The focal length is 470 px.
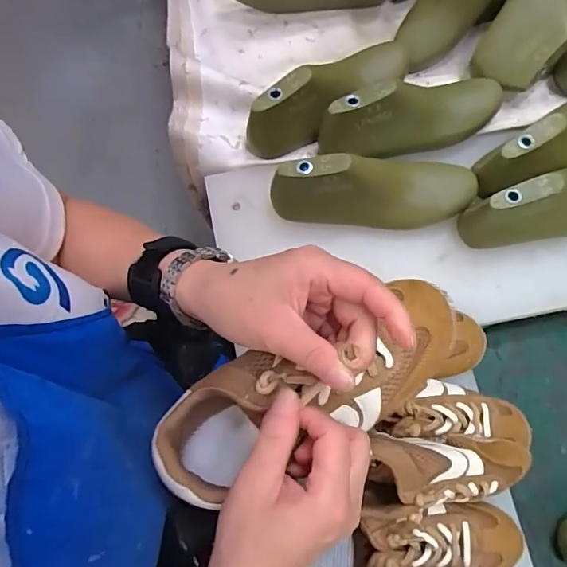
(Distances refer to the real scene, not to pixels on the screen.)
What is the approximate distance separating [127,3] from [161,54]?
0.288 meters

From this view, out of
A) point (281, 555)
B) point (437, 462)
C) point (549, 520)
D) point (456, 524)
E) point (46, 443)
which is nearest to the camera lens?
point (46, 443)

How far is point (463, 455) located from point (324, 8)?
0.583m

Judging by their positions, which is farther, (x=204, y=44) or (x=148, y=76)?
(x=148, y=76)

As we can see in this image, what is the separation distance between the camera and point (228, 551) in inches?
9.63

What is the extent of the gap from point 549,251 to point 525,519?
11.62 inches

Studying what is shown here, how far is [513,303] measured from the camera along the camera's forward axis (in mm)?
527

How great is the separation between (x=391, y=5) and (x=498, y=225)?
37.2 centimetres

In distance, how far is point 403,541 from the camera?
397 millimetres

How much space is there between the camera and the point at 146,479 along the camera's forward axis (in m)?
0.280

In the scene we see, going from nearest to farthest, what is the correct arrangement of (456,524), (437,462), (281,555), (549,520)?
1. (281,555)
2. (437,462)
3. (456,524)
4. (549,520)

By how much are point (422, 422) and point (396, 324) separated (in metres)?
0.224

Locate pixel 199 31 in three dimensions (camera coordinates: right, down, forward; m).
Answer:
(-0.115, -0.346, 0.643)

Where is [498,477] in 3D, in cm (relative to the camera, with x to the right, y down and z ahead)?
(18.2, 16.4, 39.7)

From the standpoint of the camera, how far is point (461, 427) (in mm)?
432

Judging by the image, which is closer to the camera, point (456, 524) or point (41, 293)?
point (41, 293)

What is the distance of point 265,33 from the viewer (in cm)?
62.8

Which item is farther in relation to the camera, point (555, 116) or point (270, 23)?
point (270, 23)

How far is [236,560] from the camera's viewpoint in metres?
0.243

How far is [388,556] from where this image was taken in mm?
396

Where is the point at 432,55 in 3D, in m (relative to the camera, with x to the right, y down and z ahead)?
(0.192, -0.293, 0.602)

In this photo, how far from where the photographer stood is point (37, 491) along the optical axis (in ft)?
0.624

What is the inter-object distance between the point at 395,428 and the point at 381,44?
1.537 feet
